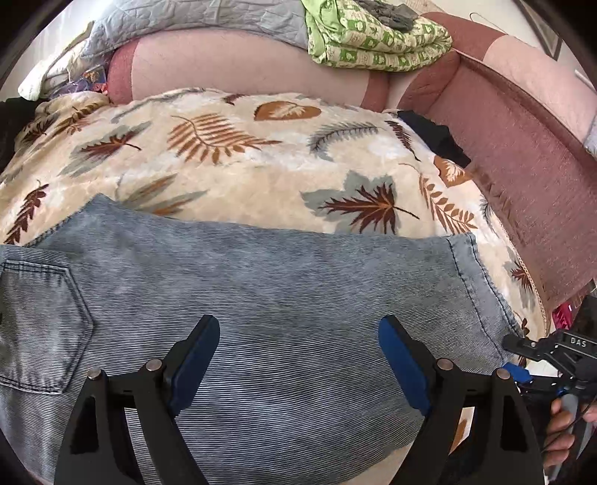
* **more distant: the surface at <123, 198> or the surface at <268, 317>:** the surface at <123, 198>
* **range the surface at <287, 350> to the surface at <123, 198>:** 0.22 meters
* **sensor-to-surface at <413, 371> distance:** 0.07 meters
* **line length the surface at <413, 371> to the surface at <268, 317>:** 0.10 meters
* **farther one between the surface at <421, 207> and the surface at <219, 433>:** the surface at <421, 207>
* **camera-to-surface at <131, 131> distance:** 0.25 meters
